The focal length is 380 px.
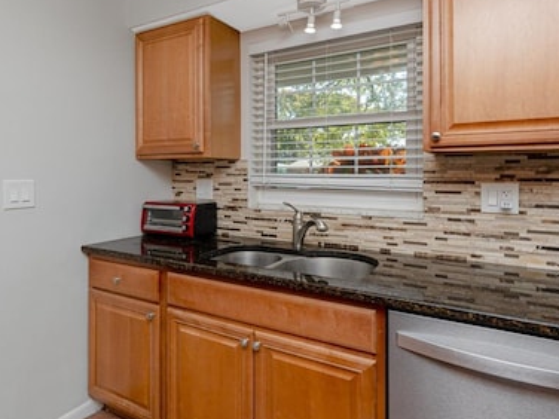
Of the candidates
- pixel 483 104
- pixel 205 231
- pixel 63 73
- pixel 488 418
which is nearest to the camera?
pixel 488 418

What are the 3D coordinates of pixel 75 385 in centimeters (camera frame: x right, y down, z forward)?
(-107, 92, 197)

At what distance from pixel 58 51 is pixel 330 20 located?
55.0 inches

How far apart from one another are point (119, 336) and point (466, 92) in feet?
6.15

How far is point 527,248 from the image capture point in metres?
1.64

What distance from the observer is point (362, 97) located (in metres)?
2.06

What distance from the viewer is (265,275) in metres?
1.44

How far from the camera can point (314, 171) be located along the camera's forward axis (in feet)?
7.31

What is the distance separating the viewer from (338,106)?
6.99 ft

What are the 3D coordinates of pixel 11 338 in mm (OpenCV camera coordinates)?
(-1216, 578, 1686)

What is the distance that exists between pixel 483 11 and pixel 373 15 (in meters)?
0.66

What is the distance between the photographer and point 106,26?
2048 mm

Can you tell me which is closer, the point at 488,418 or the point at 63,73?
the point at 488,418

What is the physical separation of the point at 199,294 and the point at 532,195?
1441mm

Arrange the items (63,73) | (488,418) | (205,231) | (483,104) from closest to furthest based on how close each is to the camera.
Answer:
1. (488,418)
2. (483,104)
3. (63,73)
4. (205,231)

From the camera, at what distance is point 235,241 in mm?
2180

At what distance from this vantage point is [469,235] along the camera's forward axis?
5.72 ft

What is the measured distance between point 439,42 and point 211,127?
1160 mm

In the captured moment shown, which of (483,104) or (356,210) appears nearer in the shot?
(483,104)

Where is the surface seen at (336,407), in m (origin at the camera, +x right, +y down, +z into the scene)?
(0.19, 0.68, 1.35)

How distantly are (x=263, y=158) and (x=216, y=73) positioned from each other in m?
0.56

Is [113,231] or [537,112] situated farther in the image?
[113,231]

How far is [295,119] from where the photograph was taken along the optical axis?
7.38ft
